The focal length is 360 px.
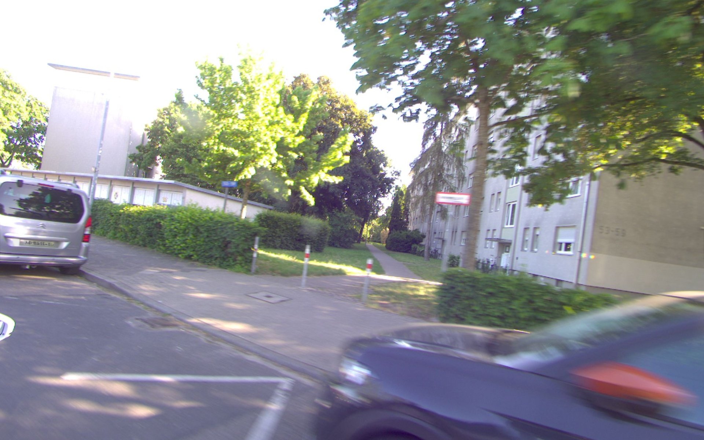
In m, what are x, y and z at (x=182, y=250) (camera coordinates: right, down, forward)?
(-4.97, 0.58, 10.49)

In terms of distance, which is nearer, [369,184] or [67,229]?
[67,229]

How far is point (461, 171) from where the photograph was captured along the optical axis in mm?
29414

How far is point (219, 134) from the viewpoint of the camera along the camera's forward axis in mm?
13749

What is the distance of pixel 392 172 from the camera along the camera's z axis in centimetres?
6298

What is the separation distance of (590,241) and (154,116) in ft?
176

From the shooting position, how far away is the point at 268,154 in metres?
13.6

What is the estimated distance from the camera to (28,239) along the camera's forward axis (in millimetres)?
6362

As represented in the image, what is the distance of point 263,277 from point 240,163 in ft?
16.8

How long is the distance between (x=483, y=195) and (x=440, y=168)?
22.7m

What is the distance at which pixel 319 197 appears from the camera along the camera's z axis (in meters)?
44.0

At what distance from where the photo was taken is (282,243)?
18.9 metres

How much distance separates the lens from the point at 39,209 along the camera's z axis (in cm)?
648

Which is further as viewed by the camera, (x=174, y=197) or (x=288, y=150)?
(x=174, y=197)

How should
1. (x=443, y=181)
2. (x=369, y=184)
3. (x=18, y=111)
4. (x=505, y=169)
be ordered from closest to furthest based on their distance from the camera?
(x=505, y=169)
(x=443, y=181)
(x=369, y=184)
(x=18, y=111)

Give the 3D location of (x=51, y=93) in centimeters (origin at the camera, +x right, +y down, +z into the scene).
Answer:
(-3783, -1647, 4535)

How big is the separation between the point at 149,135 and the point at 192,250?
3799 centimetres

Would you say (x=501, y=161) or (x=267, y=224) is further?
(x=267, y=224)

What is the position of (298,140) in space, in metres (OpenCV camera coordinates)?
(-2.03, -3.15, 13.31)

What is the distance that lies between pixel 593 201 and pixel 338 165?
11045 millimetres

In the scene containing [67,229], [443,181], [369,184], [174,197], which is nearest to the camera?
[67,229]

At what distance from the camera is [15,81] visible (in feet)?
119

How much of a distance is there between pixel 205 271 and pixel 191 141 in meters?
5.61
